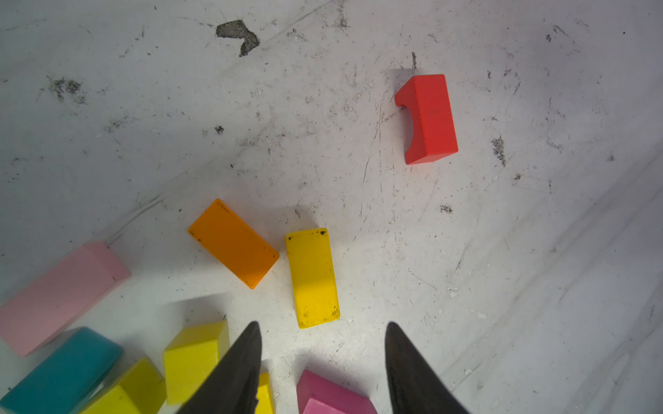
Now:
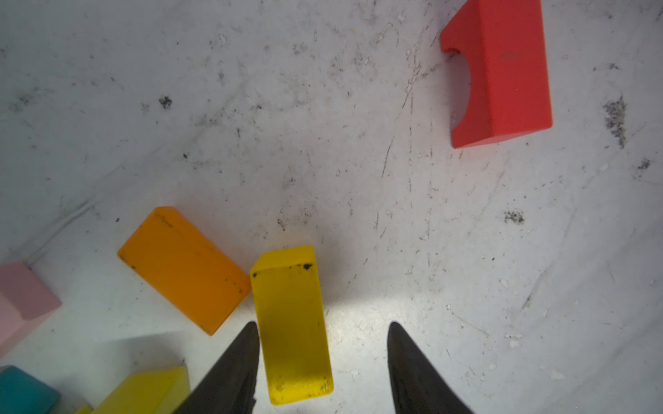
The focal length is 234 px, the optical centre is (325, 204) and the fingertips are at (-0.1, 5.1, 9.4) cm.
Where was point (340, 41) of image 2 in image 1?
[334, 96]
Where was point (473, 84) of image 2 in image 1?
[414, 125]
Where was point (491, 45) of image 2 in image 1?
[422, 105]
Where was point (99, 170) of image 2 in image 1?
[168, 174]
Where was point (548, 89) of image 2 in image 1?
[454, 131]
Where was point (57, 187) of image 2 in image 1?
[135, 186]
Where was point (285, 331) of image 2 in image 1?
[309, 275]
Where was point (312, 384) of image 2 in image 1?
[326, 311]
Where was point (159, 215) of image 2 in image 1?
[219, 203]
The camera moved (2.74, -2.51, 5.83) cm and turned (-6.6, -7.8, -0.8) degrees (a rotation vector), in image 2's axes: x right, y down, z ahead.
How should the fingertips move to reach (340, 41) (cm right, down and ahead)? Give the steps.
Match in image 1: (334, 96)
Lens distortion: small
With the camera's turn undone = (334, 96) rotated by (6.6, 7.8, 0.8) degrees = (370, 60)
Shift in x = 370 − 340 = 30 px
Pixels from centre = 370 − 325 = 45 px
Depth = (focal length × move right − pixels from centre × move ahead) / shift = (234 × 2.74 − 45 × 5.83) / 30 = (641.16 − 262.35) / 30 = 378.81 / 30 = 12.6 cm
Right of the camera ≈ 0.8 cm
Down from the camera ≈ -8.2 cm
Offset = (right, down, depth) − fingertips = (0.8, -8.2, 12.6) − (-0.1, 5.1, 9.4) = (0.9, -13.3, 3.2) cm
Would closing now pinch that exact spot? no
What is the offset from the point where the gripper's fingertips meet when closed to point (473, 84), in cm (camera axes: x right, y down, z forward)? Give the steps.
Match in image 1: (414, 125)
Lens distortion: small
With the camera's turn undone = (414, 125) rotated by (6.6, 7.8, 0.8) degrees = (460, 89)
Shift in x = 460 − 473 = -13 px
Pixels from centre = 460 − 325 = 135 px
Depth = (focal length × move right − pixels from centre × move ahead) / shift = (234 × 2.74 − 135 × 5.83) / (-13) = (641.16 − 787.05) / (-13) = -145.89 / (-13) = 11.2 cm
Right of the camera ≈ 7.1 cm
Down from the camera ≈ -5.4 cm
Offset = (right, down, depth) − fingertips = (7.1, -5.4, 11.2) − (-0.1, 5.1, 9.4) = (7.2, -10.5, 1.8) cm
Would closing now pinch that exact spot? no
